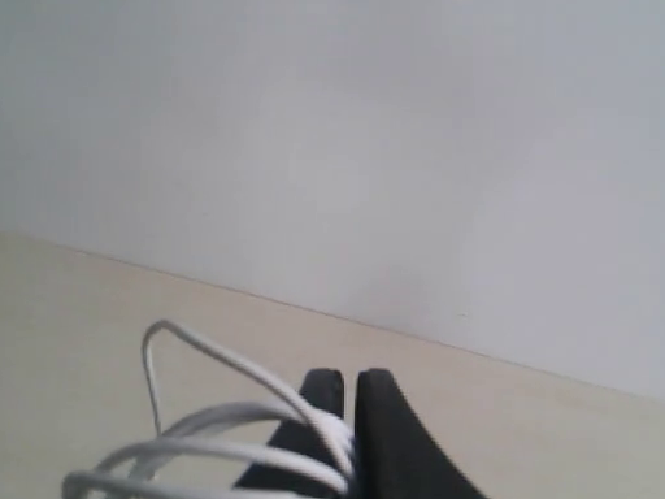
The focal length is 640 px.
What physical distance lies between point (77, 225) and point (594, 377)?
2.022 feet

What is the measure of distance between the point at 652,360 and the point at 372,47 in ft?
1.29

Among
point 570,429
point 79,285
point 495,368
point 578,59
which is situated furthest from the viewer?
point 79,285

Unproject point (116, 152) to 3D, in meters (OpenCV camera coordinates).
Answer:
(-0.240, -0.108, 0.718)

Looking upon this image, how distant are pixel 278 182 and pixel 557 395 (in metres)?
0.35

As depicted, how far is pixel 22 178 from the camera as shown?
0.79 metres

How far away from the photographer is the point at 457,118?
0.56 m

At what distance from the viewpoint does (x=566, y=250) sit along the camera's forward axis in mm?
583

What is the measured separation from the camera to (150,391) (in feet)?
1.96

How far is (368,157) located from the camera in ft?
2.00

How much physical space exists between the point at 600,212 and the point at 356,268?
247mm

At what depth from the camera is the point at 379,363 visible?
664 mm

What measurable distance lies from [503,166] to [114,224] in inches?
18.24

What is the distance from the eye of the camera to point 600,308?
0.60 m

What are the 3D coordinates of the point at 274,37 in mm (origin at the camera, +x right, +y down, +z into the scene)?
(-52, -193, 582)

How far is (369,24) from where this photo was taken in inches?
21.49

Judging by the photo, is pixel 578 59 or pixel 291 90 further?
pixel 291 90

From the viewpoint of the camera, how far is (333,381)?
11.2 centimetres

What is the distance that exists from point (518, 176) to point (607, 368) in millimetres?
222

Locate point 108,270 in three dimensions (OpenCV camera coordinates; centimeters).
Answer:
(-27.2, 2.6, 78.8)

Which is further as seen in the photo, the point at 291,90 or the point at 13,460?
the point at 291,90

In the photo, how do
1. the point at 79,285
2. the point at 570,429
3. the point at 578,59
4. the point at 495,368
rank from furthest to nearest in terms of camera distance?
1. the point at 79,285
2. the point at 495,368
3. the point at 570,429
4. the point at 578,59

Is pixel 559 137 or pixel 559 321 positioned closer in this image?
pixel 559 137
